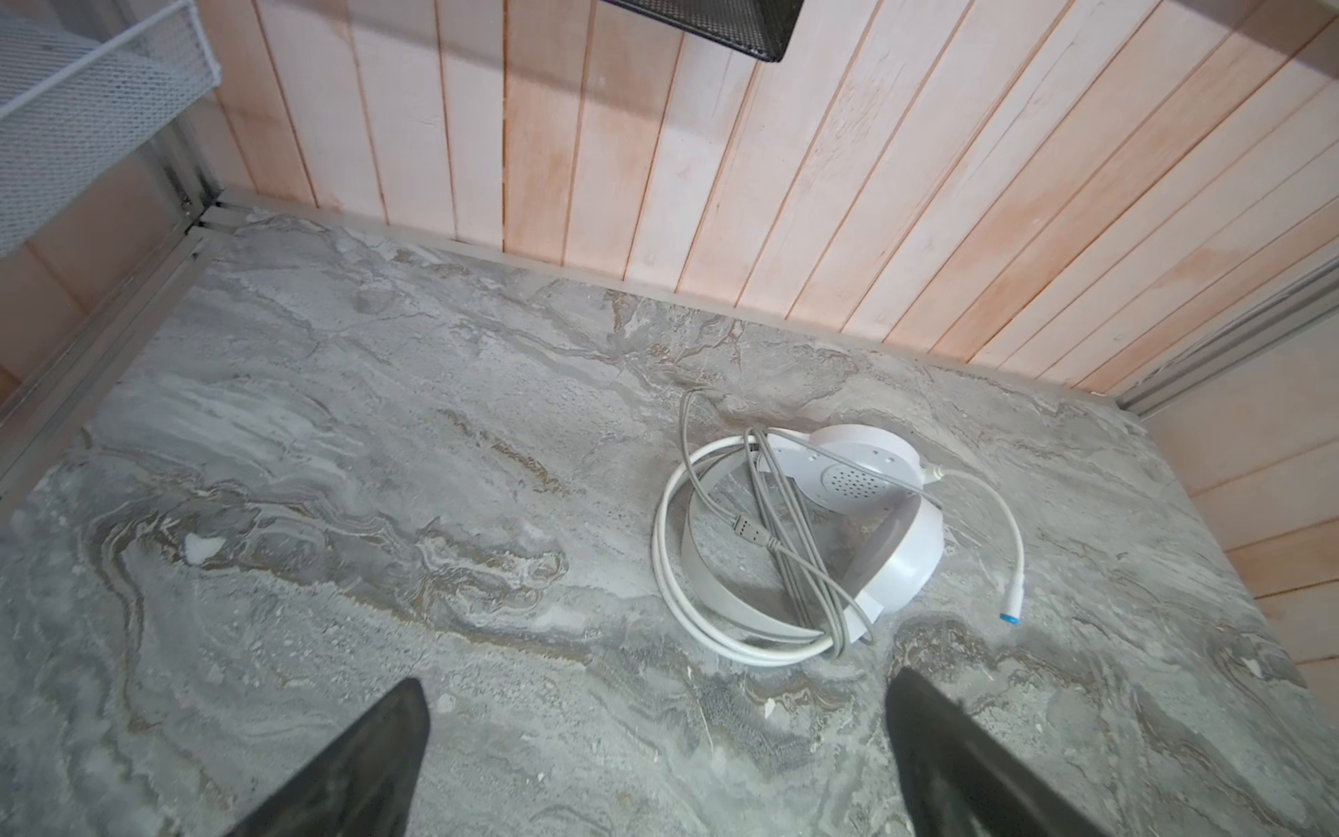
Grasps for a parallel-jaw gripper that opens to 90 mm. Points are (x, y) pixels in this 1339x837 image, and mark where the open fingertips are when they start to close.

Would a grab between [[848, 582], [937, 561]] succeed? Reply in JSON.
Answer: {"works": false, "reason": "off_balance"}

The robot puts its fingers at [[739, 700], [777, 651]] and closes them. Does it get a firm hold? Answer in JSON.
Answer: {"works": false, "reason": "finger_hits_object"}

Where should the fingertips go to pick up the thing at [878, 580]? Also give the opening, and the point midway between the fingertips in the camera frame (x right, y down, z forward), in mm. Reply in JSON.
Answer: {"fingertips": [[841, 544], [948, 598]], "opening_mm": 86, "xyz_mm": [173, 94, 339]}

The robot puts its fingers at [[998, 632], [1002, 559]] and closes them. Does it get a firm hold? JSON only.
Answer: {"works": true}

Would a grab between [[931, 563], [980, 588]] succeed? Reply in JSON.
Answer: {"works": false, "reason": "misses"}

